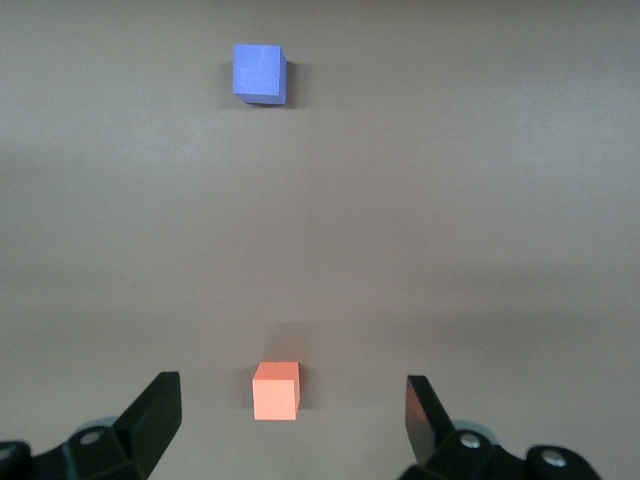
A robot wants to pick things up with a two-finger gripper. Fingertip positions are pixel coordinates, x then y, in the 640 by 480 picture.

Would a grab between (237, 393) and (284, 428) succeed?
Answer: No

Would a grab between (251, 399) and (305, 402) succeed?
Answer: Yes

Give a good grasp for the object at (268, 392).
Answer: [[250, 388], [304, 389]]

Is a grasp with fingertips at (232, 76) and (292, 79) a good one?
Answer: Yes

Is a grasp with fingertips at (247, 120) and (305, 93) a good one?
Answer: No

